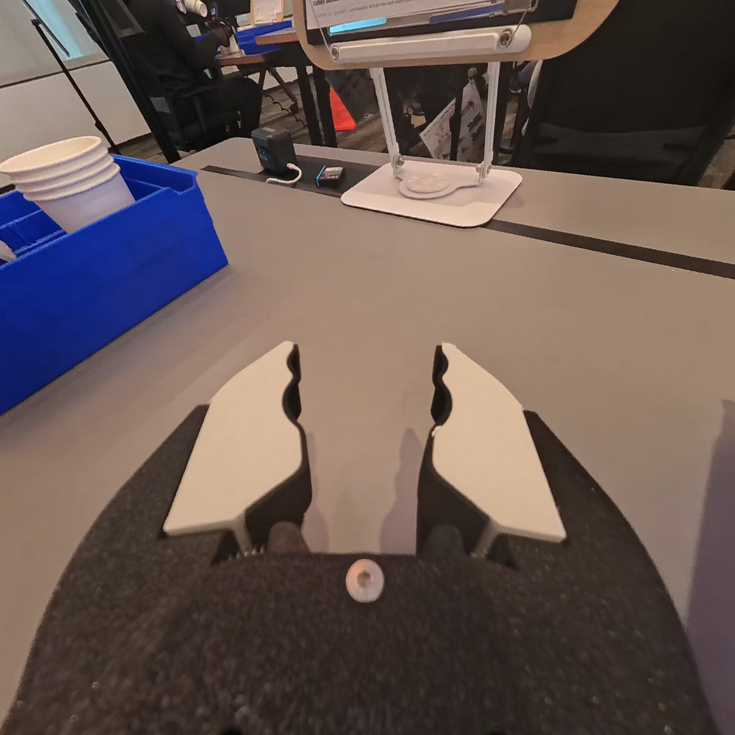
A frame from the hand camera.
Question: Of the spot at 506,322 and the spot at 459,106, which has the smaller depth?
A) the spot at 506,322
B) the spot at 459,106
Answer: A) the spot at 506,322

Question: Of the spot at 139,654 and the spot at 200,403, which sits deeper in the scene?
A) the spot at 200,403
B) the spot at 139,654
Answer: A) the spot at 200,403

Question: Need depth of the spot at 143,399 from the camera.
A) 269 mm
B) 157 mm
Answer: A) 269 mm

